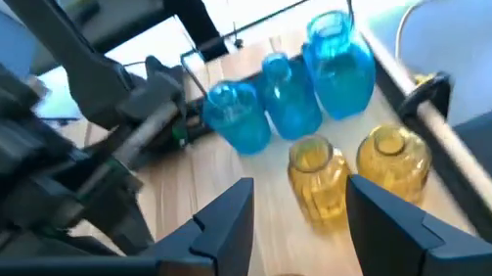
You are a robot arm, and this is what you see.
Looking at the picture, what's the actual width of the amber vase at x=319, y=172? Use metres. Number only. 0.051
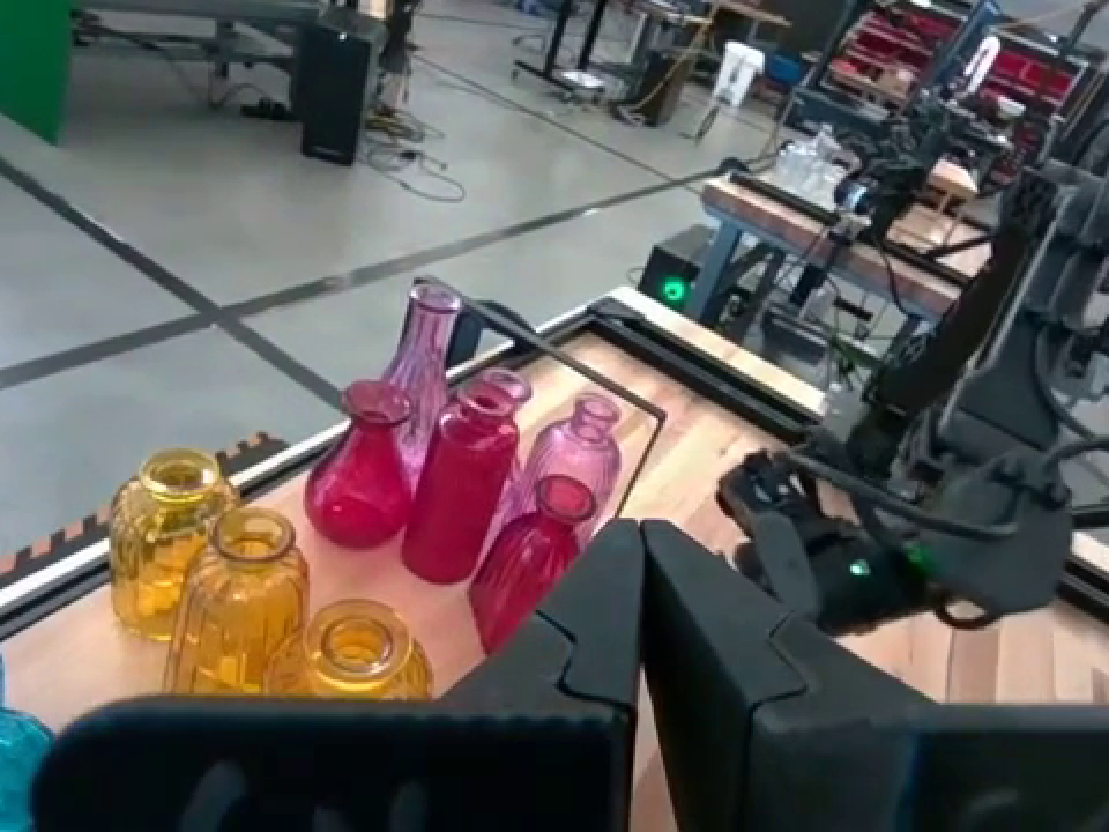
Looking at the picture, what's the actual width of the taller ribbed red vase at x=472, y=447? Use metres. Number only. 0.048
